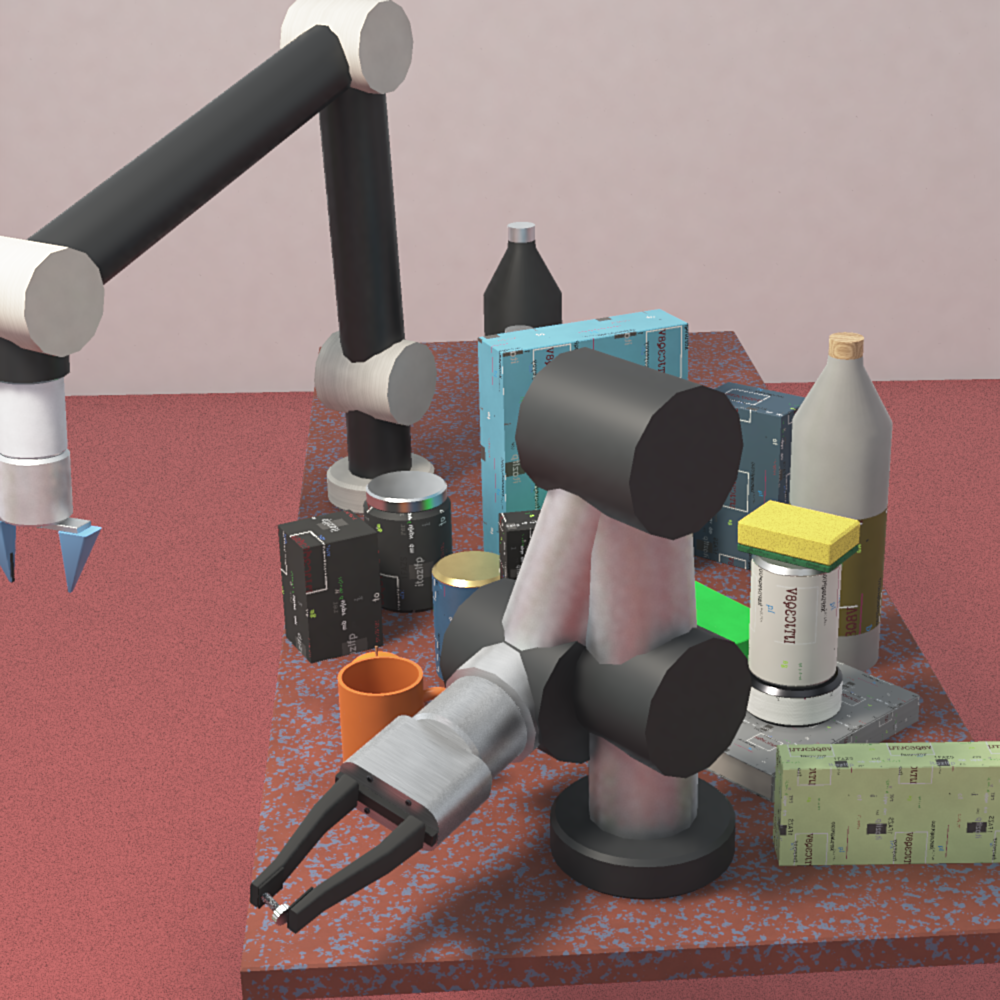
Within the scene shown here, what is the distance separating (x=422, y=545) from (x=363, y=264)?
1.155 feet

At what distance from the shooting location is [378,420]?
80.56 inches

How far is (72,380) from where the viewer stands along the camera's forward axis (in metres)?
4.552

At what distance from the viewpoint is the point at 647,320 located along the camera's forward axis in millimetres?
1803

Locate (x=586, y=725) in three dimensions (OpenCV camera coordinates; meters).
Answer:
(0.064, 0.167, 1.360)

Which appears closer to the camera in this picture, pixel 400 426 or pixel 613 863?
pixel 613 863

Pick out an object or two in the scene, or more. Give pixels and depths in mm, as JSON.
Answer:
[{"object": "bolt", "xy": [278, 910], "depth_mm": 1189}, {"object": "jar", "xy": [409, 535], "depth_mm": 1791}]

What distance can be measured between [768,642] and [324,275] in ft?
10.037

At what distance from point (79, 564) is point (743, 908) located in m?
0.683

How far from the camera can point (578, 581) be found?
131.1cm

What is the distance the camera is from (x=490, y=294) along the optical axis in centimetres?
202.6

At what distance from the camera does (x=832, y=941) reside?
1.316 m

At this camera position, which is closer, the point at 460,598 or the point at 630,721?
the point at 630,721

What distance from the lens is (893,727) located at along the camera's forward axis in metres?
1.580

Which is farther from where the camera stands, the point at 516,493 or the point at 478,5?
the point at 478,5

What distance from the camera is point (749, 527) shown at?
1.518m

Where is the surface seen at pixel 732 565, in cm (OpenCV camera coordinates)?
(24.3, 6.8, 191.6)

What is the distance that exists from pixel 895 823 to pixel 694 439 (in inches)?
14.19
